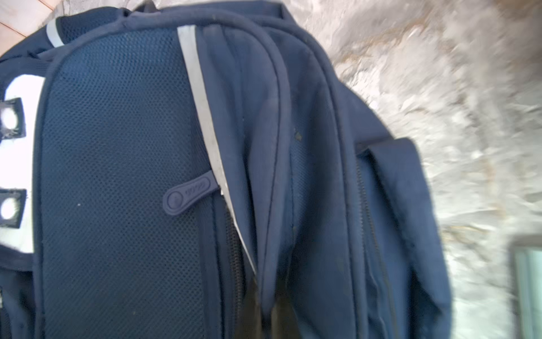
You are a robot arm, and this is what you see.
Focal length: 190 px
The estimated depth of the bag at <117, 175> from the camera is 4.1 inches.
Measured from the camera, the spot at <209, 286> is 3.9 inches away.
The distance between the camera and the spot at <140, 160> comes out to 4.1 inches.
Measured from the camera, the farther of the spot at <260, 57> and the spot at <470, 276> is the spot at <470, 276>.
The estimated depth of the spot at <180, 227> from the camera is 4.0 inches.
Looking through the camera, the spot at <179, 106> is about 3.9 inches away.
